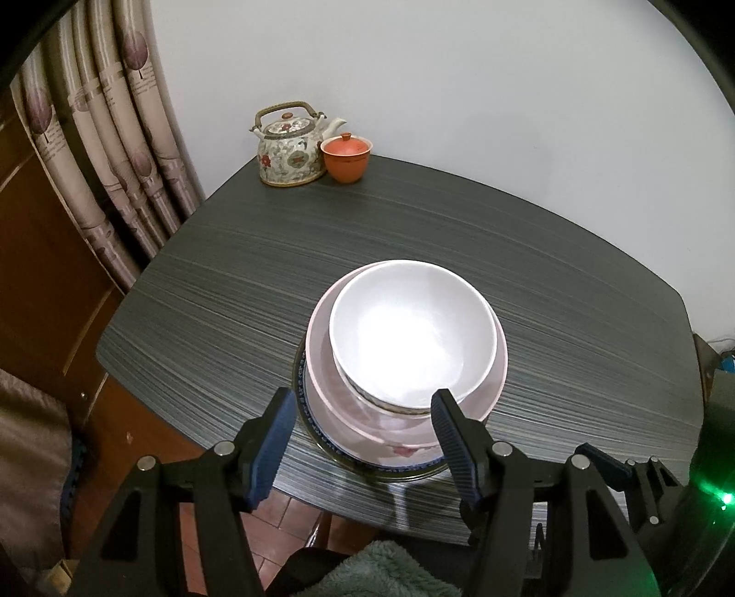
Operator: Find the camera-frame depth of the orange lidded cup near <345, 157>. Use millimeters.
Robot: Around 388 millimeters
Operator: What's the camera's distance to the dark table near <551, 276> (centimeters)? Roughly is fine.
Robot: Around 33 centimeters
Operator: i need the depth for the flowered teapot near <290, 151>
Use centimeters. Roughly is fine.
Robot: Around 39 centimeters
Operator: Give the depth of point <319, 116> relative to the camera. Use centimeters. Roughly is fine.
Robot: Around 40 centimeters
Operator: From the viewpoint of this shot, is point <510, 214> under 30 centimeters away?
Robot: No
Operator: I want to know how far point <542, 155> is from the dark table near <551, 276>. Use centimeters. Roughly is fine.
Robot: Around 24 centimeters
